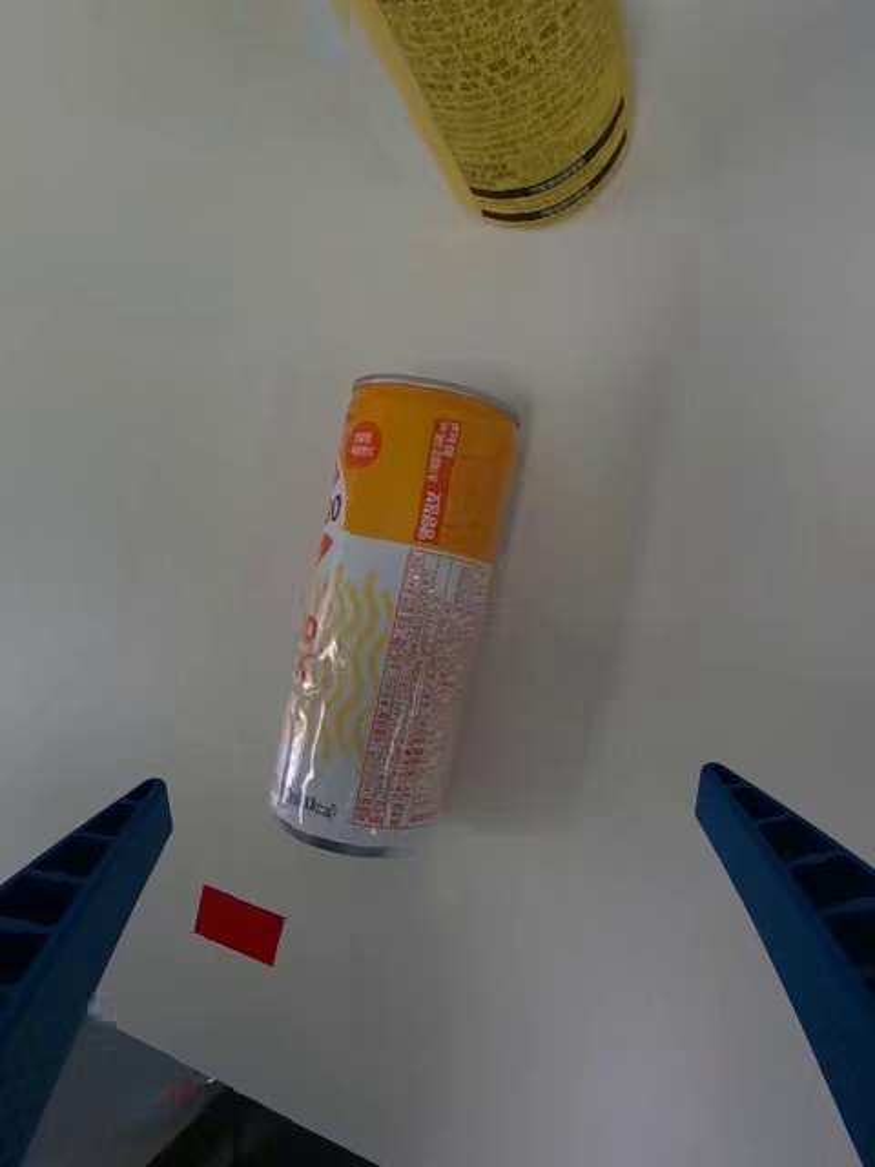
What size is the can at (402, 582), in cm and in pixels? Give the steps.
Actual span ≈ 13.1 cm
Endpoints: (347, 853), (444, 385)
Apparent span = √((444 − 347)² + (853 − 385)²) = 478 px
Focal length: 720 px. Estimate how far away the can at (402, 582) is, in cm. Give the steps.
Distance from the camera = focal length × actual span ÷ apparent span = 720 × 13.1 ÷ 478 = 19.7 cm
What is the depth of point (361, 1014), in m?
0.245
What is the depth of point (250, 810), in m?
0.263
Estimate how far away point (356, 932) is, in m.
0.247
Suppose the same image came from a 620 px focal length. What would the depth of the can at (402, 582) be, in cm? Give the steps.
Distance from the camera = focal length × actual span ÷ apparent span = 620 × 13.1 ÷ 478 = 17.0 cm
